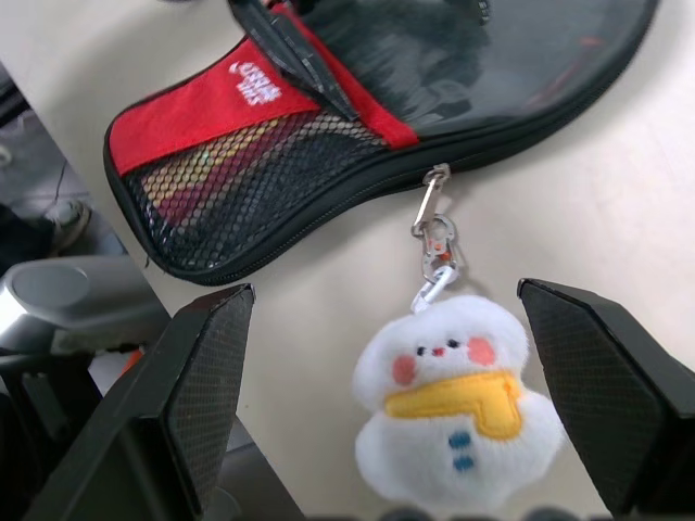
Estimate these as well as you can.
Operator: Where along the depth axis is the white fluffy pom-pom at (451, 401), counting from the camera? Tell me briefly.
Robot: Maybe 11.8 centimeters.
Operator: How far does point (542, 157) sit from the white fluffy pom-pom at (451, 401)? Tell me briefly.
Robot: Around 11.3 centimeters.
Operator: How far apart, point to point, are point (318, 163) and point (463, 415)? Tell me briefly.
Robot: Just about 11.1 centimeters.
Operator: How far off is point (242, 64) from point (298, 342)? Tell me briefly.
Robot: Estimated: 13.3 centimeters.
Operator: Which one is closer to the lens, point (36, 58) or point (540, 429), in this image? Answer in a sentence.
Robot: Point (540, 429) sits closer.
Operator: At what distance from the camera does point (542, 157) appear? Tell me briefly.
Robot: Roughly 17.6 centimeters from the viewpoint.
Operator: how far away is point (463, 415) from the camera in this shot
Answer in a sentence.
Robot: I'd estimate 11.7 centimeters.
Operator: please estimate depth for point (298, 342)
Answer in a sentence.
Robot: The depth is 17.9 centimeters.
